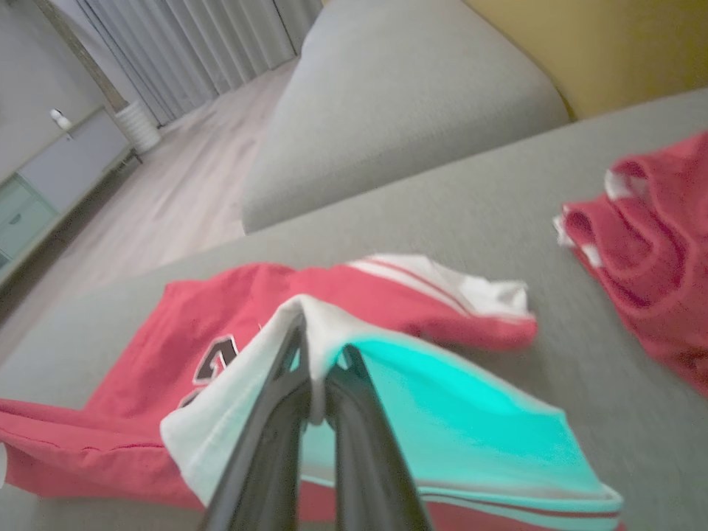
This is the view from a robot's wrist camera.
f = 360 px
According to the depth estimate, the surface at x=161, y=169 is 253.5 cm from the camera.
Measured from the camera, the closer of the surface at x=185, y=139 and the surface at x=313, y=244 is the surface at x=313, y=244.
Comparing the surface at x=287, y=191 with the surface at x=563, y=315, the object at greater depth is the surface at x=287, y=191.
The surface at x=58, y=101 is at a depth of 268.5 cm.
